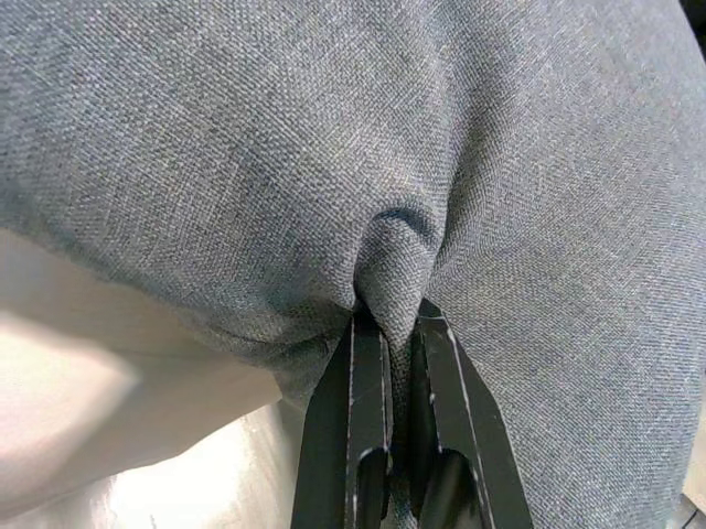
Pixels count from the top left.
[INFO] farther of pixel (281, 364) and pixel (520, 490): Pixel (281, 364).
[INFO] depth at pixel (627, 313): 11.4 cm.
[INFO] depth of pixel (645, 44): 13.1 cm.
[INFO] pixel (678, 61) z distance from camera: 13.9 cm.
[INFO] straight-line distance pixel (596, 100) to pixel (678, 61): 4.9 cm.
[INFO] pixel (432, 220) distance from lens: 9.0 cm.
